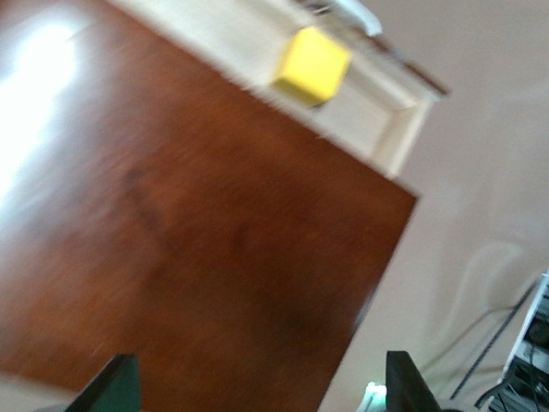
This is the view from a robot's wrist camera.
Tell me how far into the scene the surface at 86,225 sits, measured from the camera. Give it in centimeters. Approx. 28.9 centimeters
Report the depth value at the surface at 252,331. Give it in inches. Approx. 13.2 inches
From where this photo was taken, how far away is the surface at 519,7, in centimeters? Approx. 65.4 centimeters
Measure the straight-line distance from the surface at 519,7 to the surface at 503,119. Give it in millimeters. Approx. 178 millimeters
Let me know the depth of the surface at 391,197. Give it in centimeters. Approx. 36.9 centimeters
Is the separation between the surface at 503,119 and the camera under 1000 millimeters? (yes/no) Yes
